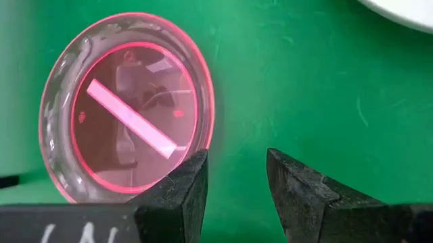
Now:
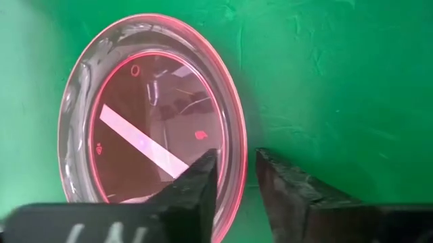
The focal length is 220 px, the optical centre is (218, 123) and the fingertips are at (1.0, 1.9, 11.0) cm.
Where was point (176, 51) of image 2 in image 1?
[169, 49]
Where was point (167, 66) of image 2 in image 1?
[157, 58]
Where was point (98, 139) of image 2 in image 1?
[81, 108]
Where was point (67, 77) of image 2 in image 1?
[63, 46]
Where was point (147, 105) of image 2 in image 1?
[134, 86]
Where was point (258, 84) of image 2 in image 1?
[226, 85]
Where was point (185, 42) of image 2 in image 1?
[178, 43]
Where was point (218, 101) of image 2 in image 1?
[197, 93]
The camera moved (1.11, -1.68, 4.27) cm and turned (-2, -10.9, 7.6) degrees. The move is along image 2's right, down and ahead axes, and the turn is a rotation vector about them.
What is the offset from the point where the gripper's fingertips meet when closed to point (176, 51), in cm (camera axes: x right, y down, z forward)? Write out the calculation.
Match in image 1: (169, 49)
Lens distortion: small
Without the rotation = (169, 49) rotated by (2, 10.9, -7.6) degrees = (202, 47)
Disparity in x = 202 - 176 = 26 px
Pixels from centre = 202 - 218 = -16 px
Depth = (focal length * move right - pixels from centre * move ahead) / disparity = (220 * 1.11 - (-16) * 4.27) / 26 = (244.2 - (-68.32)) / 26 = 312.52 / 26 = 12.0 cm
Right of the camera = (x - centre x) * depth / focal length = (176 - 218) * 12.0 / 220 = -2.3 cm
Down from the camera = (y - centre y) * depth / focal length = (51 - 123) * 12.0 / 220 = -3.9 cm
Offset = (right, down, depth) - fingertips = (-2.3, -3.9, 12.0) - (1.0, 1.9, 11.0) = (-3.3, -5.8, 1.0) cm
Would closing now pinch that exact spot? no
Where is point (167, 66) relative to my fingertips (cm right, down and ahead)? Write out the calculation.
Match in image 1: (157, 58)
Lens distortion: small
Without the rotation = (157, 58) rotated by (2, 10.9, -7.6) degrees = (192, 58)
Disparity in x = 192 - 167 = 25 px
Pixels from centre = 192 - 218 = -26 px
Depth = (focal length * move right - pixels from centre * move ahead) / disparity = (220 * 1.11 - (-26) * 4.27) / 25 = (244.2 - (-111.02)) / 25 = 355.22 / 25 = 14.2 cm
Right of the camera = (x - centre x) * depth / focal length = (167 - 218) * 14.2 / 220 = -3.3 cm
Down from the camera = (y - centre y) * depth / focal length = (66 - 123) * 14.2 / 220 = -3.7 cm
Offset = (right, down, depth) - fingertips = (-3.3, -3.7, 14.2) - (1.0, 1.9, 11.0) = (-4.3, -5.6, 3.2) cm
Would closing now pinch that exact spot? no
